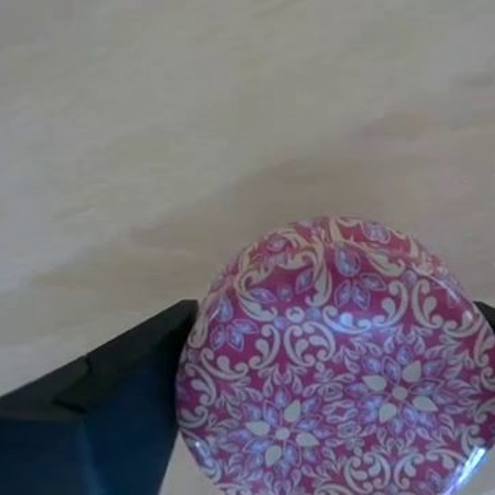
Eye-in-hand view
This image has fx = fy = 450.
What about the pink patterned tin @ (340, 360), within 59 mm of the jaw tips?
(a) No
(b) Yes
b

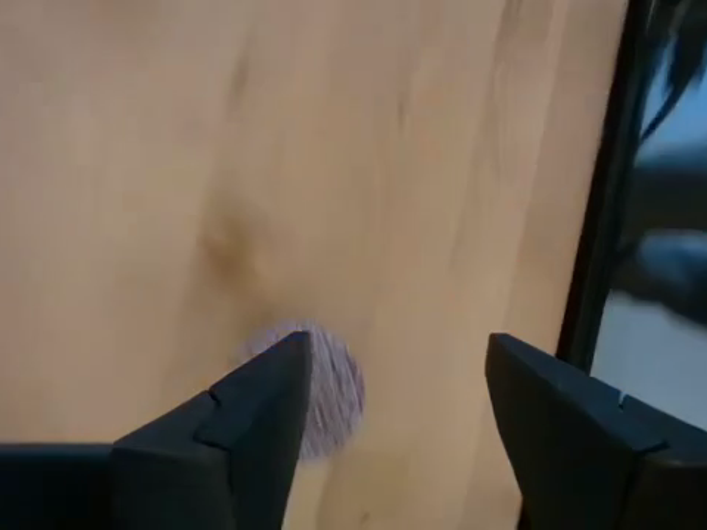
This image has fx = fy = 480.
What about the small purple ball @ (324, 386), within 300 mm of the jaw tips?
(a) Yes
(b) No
a

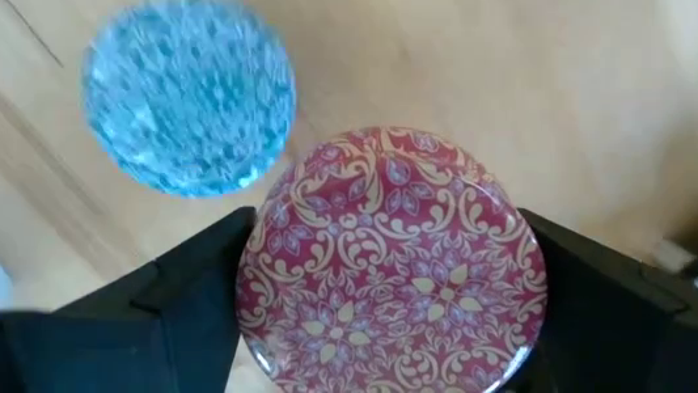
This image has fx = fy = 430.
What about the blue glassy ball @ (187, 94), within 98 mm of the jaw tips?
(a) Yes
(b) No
a

